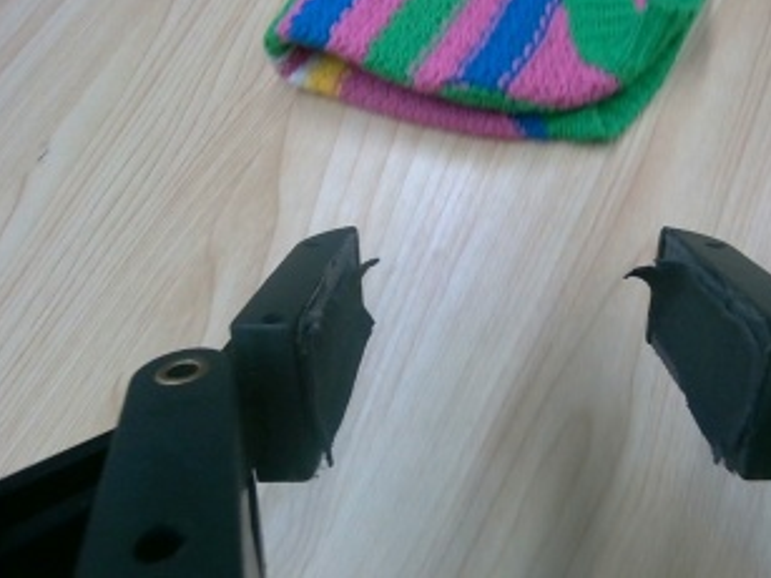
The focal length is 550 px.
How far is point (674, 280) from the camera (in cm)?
9.3
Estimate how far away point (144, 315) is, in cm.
17.6
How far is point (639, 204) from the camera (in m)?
0.156
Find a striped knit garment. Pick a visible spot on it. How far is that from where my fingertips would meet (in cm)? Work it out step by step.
Where the fingertips would meet: at (518, 286), depth ≈ 11.2 cm
Striped knit garment: at (490, 56), depth ≈ 17.5 cm
Ahead = object depth − fingertip depth = 17.5 − 11.2 = 6.3 cm
Right of the fingertips ≈ -0.3 cm
Down from the fingertips ≈ -7.3 cm
Total distance = √(ahead² + right² + down²) = √(6.3² + (-0.3)² + (-7.3)²) = 9.6 cm
